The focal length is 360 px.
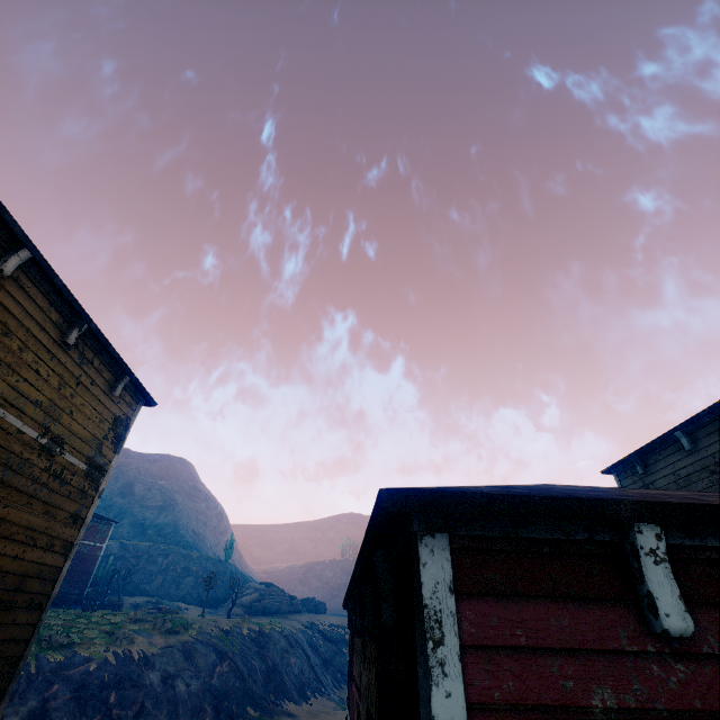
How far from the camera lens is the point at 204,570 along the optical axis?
49.2m

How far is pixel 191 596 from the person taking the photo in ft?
149

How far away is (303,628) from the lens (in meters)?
38.4

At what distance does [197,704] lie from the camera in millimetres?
20172

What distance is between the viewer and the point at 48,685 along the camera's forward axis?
16312 millimetres

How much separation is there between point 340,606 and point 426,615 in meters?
79.8

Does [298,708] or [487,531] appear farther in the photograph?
[298,708]

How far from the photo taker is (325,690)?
28.1m

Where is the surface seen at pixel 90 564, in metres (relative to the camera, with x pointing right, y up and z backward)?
(-24.42, -18.50, -32.62)

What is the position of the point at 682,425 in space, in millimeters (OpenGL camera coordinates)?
(8422, -1720, -9406)

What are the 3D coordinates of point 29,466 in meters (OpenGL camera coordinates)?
(-5.50, -1.77, -6.00)

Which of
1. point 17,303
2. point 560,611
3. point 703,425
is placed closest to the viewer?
point 560,611

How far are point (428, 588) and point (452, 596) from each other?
0.13m

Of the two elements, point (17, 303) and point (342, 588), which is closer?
point (17, 303)

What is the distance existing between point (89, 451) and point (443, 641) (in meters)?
8.20

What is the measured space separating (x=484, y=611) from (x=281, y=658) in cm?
3415

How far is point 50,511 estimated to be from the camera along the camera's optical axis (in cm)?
648

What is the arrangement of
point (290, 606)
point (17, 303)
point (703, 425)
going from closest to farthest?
1. point (17, 303)
2. point (703, 425)
3. point (290, 606)

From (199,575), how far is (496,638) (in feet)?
191

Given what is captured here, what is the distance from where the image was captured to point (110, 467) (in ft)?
26.4

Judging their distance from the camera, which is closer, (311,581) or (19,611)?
(19,611)

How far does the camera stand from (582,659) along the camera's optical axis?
176 cm

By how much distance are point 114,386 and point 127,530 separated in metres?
63.2
